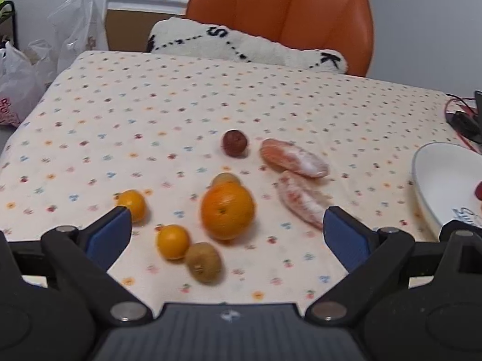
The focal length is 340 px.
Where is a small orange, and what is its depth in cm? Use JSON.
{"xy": [172, 238], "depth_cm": 22.4}
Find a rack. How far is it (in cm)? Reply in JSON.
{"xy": [6, 12], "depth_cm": 139.7}
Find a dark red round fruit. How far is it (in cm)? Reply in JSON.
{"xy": [234, 139], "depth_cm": 33.6}
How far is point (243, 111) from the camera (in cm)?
41.9
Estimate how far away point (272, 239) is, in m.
0.264
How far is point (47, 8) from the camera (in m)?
1.528
